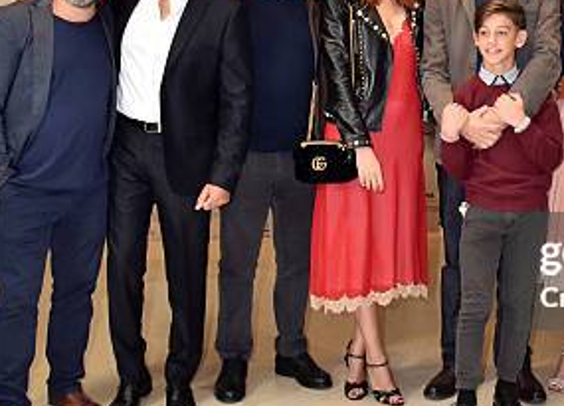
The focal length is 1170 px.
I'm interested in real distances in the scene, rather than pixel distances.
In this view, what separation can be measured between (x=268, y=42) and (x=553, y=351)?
178cm

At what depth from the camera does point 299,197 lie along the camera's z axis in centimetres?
407

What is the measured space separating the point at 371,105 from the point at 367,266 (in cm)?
54

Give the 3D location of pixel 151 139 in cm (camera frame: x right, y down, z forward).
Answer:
(-42, -20, 382)

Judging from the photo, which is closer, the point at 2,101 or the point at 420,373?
the point at 2,101

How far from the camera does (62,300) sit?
3.93m

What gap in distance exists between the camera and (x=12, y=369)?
3.81 metres

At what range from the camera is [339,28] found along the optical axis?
3.79 metres

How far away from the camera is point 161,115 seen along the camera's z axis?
3769mm

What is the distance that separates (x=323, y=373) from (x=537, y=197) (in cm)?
111

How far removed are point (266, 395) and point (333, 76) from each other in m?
1.18

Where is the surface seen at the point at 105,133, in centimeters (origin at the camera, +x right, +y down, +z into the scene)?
(-55, -22, 379)

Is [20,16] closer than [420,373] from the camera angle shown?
Yes

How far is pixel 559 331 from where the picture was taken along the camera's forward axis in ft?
16.0

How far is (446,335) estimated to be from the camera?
13.8ft

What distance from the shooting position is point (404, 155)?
3.90 m

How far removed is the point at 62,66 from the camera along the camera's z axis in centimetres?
364

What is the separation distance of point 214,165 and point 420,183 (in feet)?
2.34

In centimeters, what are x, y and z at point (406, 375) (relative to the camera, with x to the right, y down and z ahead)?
(47, 65, 443)

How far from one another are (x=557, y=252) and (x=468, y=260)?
1.30 feet
